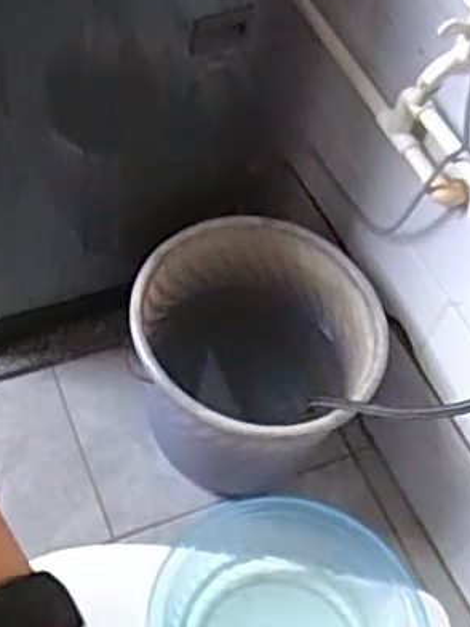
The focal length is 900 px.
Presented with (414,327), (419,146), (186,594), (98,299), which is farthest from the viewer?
(98,299)

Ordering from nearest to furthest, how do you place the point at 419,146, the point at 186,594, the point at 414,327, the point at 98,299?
1. the point at 186,594
2. the point at 419,146
3. the point at 414,327
4. the point at 98,299

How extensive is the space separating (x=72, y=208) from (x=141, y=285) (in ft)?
1.106

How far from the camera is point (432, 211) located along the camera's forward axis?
1.160 metres

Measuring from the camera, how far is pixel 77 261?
1.578m

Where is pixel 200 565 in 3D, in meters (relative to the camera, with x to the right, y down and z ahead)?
(-0.036, 0.242, 0.908)

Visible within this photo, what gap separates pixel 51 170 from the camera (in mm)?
1424

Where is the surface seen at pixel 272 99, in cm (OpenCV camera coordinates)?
(5.4, -30.5, 127.4)

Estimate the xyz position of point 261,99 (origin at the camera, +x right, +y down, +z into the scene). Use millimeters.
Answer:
(38, -306, 1276)

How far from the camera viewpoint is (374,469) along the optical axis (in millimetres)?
1450

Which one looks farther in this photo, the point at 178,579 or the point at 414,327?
the point at 414,327

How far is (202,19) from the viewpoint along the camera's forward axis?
44.71 inches

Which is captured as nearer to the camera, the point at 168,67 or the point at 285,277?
the point at 168,67

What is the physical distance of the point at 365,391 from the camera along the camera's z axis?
123.5cm

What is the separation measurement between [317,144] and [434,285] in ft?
0.910

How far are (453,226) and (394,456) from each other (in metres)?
0.406

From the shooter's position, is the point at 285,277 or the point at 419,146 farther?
the point at 285,277

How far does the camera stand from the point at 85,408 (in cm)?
149.9

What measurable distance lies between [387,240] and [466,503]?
1.229 feet

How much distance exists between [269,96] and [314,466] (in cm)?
58.1

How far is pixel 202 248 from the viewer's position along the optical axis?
1.340 meters

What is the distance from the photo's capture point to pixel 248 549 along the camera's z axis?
0.918 meters

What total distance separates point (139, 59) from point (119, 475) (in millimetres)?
668
